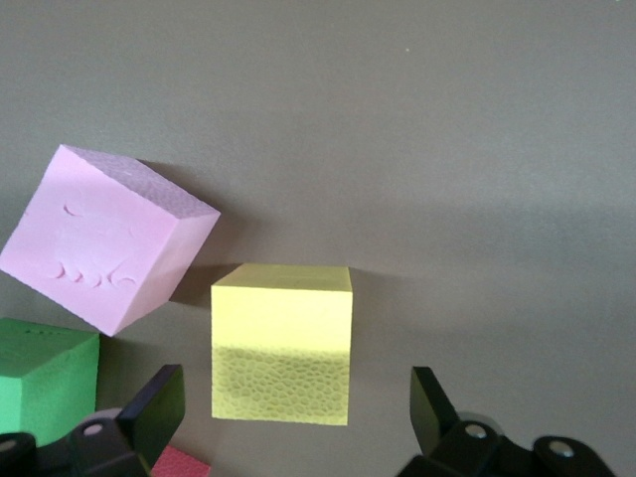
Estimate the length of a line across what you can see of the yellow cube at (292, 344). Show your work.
Actual size: about 6.0 cm
Opposite edges: (211, 342), (351, 346)
Size in the image = sqrt((351 - 211)^2 + (346 - 342)^2) = 140 px
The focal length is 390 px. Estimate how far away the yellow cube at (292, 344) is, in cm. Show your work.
Distance from the camera = focal length * actual size / size in the image = 390 * 6.0 / 140 = 16.7 cm
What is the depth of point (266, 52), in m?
0.21
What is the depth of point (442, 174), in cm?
21.5
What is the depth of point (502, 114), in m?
0.21
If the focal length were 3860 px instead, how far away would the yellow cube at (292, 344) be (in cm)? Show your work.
Distance from the camera = focal length * actual size / size in the image = 3860 * 6.0 / 140 = 165.4 cm
